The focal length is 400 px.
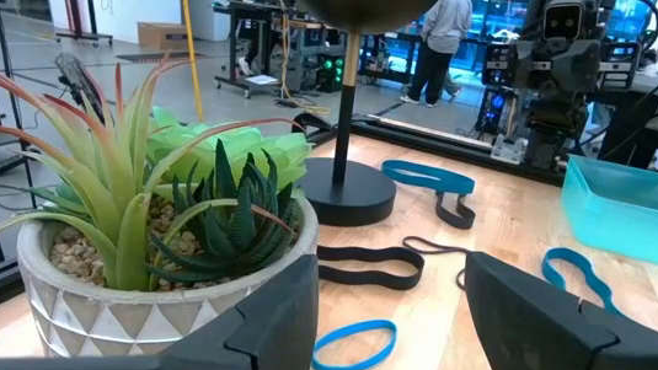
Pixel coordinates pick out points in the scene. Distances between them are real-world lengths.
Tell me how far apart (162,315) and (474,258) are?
0.392ft

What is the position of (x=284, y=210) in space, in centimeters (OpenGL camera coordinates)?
(-2.0, -1.2, -18.7)

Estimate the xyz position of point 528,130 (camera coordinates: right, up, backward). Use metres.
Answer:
(0.375, 0.102, -0.729)

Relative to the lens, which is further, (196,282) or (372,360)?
(372,360)

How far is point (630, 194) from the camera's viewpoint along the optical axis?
0.58m

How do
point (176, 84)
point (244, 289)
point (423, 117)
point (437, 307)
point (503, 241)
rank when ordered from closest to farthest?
point (244, 289), point (437, 307), point (503, 241), point (423, 117), point (176, 84)

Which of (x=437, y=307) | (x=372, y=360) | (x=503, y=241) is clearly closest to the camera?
(x=372, y=360)

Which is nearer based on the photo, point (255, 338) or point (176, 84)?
point (255, 338)

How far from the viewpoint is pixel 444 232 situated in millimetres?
465

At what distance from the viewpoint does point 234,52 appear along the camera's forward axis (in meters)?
4.29

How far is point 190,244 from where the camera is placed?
207 mm

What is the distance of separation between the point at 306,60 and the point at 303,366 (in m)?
4.80

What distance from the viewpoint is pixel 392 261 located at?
0.40m

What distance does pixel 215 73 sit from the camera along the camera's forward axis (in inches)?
184.41

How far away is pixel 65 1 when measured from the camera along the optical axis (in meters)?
4.42

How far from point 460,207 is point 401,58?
14.871 ft

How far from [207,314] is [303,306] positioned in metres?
0.09

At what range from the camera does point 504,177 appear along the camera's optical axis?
665 millimetres

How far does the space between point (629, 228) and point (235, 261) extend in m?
0.48

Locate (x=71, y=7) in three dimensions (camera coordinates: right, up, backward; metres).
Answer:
(-2.668, 1.842, -4.330)

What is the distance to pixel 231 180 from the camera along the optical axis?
183mm

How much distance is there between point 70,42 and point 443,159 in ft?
16.06

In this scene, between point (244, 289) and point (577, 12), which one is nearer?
point (244, 289)
